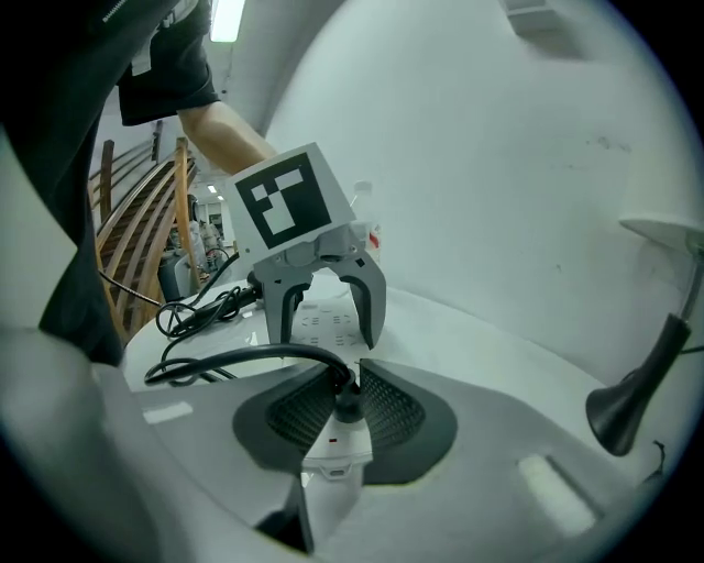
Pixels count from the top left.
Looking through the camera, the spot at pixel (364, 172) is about 0.42 m away.
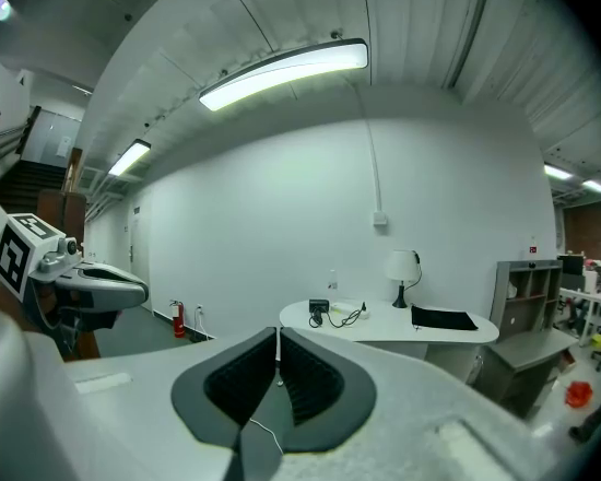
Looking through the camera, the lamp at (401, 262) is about 0.92 m away.
